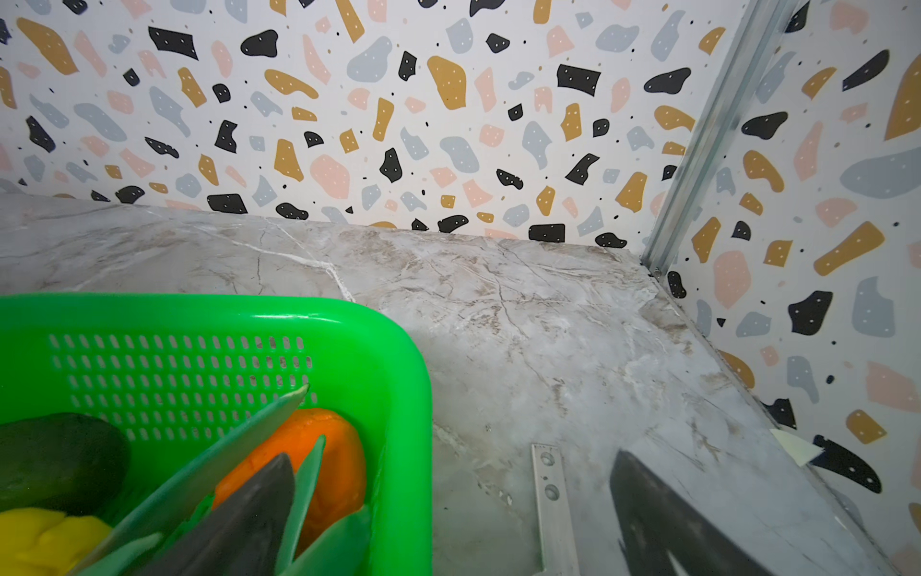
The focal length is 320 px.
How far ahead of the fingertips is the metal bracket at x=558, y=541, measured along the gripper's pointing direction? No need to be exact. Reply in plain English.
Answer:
About 39 mm, forward only.
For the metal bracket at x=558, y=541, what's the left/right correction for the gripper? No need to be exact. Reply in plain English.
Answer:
Estimate: 57 mm right.
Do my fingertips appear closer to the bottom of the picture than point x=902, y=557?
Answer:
No.
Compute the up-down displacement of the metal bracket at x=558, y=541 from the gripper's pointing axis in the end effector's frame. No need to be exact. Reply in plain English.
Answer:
Move 109 mm down.
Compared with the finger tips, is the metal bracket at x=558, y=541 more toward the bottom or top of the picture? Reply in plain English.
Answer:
The metal bracket at x=558, y=541 is closer to the bottom edge than the finger tips.
